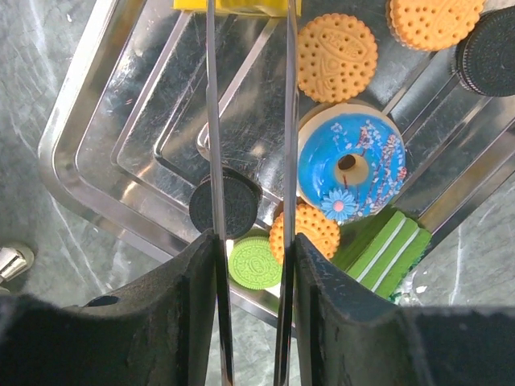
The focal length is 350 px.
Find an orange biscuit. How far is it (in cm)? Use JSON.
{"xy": [336, 42], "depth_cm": 18.9}
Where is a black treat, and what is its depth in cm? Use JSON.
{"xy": [505, 52], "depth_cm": 18.5}
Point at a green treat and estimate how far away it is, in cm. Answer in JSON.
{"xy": [253, 265], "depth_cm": 25.2}
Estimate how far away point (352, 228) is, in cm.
24.7
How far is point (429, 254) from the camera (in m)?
0.25
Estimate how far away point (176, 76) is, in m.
0.21
